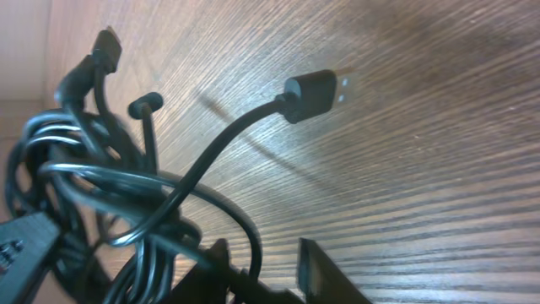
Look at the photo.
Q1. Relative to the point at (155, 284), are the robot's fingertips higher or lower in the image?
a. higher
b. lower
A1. a.

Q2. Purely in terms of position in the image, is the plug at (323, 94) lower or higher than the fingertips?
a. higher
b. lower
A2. a.

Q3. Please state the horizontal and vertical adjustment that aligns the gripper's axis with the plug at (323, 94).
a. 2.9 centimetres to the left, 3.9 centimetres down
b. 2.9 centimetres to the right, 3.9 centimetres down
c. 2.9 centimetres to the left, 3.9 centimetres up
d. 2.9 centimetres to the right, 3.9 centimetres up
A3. d.

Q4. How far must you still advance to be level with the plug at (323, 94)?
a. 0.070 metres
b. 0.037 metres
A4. a.

